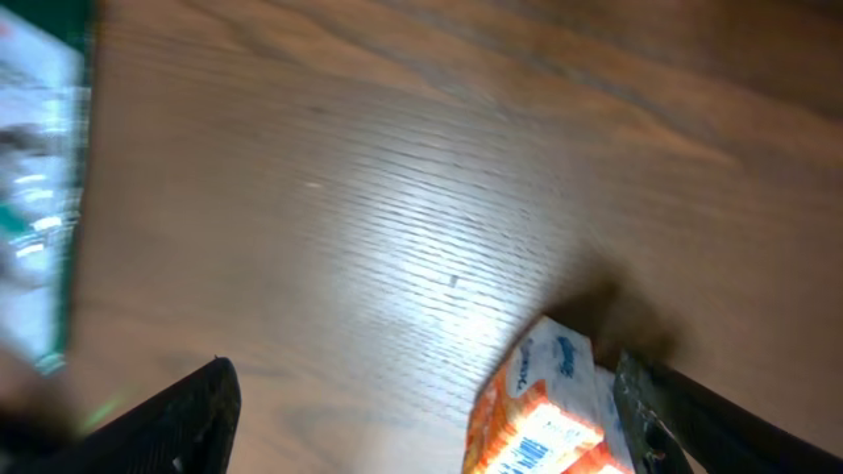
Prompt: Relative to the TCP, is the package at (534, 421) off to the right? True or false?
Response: True.

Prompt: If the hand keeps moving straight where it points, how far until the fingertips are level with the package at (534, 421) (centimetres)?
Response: Approx. 3.8 cm.

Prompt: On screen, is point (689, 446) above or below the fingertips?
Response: Below.

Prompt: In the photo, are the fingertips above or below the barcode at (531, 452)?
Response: Above.

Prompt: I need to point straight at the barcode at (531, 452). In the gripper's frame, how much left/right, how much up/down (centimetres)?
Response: Right: 4.2 cm, then down: 6.6 cm.

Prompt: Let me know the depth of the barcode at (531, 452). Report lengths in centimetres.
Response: Approx. 15.6 cm.

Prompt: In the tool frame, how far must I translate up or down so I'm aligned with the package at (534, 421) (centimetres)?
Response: Down: 5.2 cm.

